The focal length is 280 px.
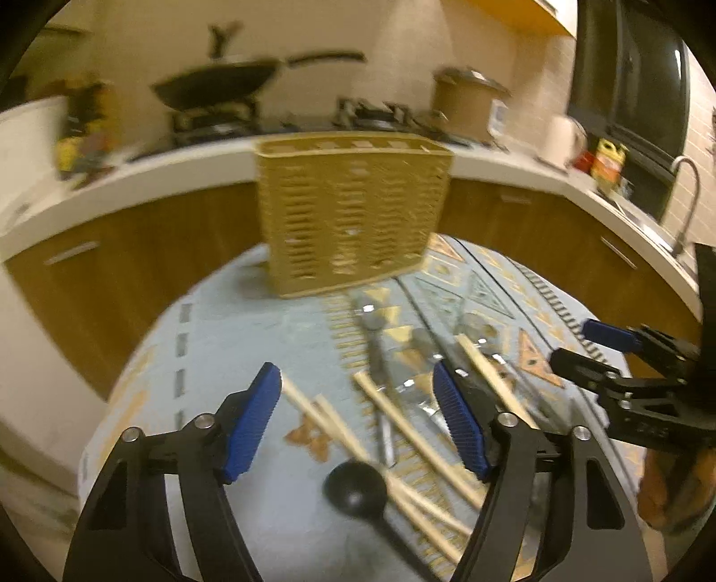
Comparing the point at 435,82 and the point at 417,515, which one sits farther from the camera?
the point at 435,82

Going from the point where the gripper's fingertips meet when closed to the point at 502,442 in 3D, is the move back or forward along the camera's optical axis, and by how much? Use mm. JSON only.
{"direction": "back", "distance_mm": 64}

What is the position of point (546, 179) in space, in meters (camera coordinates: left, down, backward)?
(-0.527, -0.328, -0.586)

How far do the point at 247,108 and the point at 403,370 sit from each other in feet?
2.177

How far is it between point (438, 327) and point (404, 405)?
94 mm

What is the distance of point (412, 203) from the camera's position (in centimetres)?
25.4

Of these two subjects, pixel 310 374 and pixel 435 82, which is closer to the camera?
pixel 310 374

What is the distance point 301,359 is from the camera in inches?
8.74

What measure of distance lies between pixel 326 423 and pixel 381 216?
183 mm

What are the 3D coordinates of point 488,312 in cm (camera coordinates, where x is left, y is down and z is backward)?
(-14.5, 1.8, -28.3)

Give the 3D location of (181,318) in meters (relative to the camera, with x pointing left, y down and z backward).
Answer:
(0.179, 0.022, -0.237)

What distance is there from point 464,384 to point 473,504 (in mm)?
129

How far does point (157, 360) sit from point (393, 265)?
26.2cm

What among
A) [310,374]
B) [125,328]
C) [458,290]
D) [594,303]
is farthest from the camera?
[594,303]

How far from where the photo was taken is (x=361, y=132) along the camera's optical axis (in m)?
0.458

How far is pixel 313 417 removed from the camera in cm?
18.5

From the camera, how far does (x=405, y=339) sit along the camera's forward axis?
24.7cm

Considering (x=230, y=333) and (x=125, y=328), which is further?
(x=125, y=328)

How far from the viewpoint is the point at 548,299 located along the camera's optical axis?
311 mm

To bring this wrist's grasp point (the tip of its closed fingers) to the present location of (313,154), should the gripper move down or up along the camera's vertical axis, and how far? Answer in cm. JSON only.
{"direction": "up", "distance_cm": 13.9}

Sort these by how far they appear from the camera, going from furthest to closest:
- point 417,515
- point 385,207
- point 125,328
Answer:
point 125,328
point 385,207
point 417,515

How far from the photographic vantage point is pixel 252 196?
37.6cm

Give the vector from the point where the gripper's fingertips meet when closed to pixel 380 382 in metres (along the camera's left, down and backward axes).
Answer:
(-0.018, 0.033, -0.083)

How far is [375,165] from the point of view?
207mm

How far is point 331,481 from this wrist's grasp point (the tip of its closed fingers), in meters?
0.082

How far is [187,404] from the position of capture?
17.6cm

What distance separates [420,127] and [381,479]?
30.61 inches
